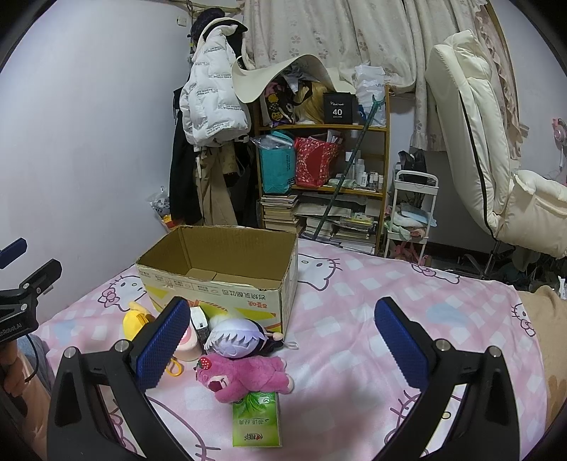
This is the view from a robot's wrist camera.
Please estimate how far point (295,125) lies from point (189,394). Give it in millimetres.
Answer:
about 1104 millimetres
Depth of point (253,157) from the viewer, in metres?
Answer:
about 1.309 metres
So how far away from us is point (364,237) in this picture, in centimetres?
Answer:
about 113.5 centimetres
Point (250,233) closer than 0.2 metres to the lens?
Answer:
no
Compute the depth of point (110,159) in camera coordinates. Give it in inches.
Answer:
about 34.2 inches
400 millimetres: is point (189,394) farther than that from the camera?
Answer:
no
